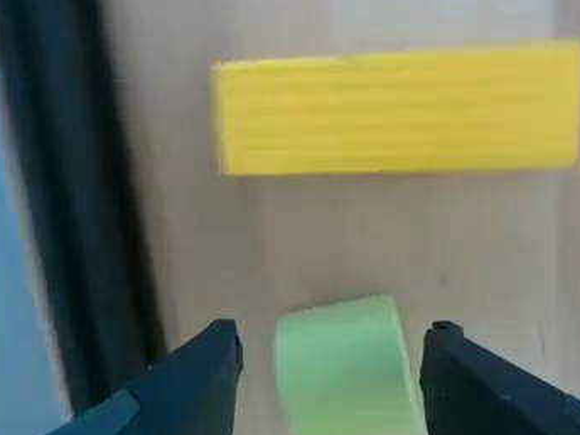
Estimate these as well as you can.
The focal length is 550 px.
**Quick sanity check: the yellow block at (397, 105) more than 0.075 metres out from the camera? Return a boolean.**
true

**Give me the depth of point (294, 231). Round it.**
roughly 0.14 metres

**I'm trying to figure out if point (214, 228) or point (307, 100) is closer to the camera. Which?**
point (307, 100)

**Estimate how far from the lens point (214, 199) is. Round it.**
roughly 0.14 metres

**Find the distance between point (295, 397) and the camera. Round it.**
roughly 0.12 metres

